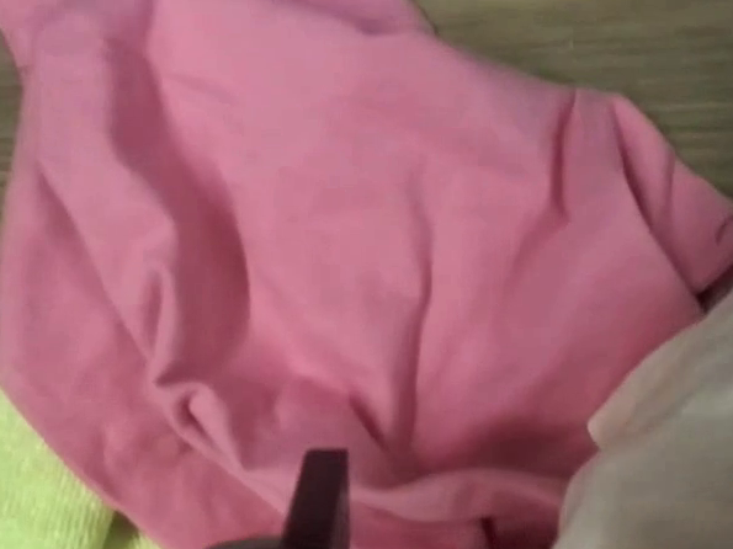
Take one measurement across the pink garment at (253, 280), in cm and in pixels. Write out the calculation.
Physical span ~ 14.8 cm
Endpoints: (96, 490), (435, 38)
Span in the image = sqrt((435 - 96)**2 + (490 - 38)**2) = 565 px
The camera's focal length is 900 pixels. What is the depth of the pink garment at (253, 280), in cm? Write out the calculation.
Distance = focal length * physical span / span in the image = 900 * 14.8 / 565 = 23.6 cm
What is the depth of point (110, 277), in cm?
22.1
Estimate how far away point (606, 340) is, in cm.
23.5
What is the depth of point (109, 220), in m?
0.220
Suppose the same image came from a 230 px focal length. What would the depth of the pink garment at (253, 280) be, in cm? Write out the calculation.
Distance = focal length * physical span / span in the image = 230 * 14.8 / 565 = 6.0 cm
